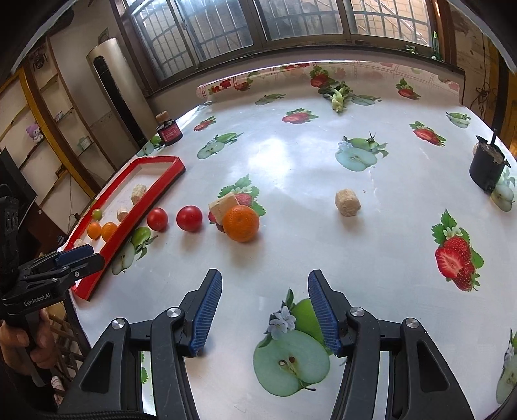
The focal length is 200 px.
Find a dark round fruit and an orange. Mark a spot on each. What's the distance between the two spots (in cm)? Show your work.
Dark round fruit: at (189, 219), depth ≈ 22.1 cm
Orange: at (241, 222), depth ≈ 18.9 cm
Offset across the image ≈ 6.6 cm
Depth offset = 22.1 - 18.9 = 3.2 cm
Straight-line distance = sqrt(offset across the image^2 + depth offset^2) = sqrt(6.6^2 + 3.2^2) = 7.3 cm
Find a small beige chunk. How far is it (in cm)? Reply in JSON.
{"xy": [347, 202], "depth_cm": 18.1}
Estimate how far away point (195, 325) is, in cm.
7.1
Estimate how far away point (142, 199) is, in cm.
27.0
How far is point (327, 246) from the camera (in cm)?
18.1
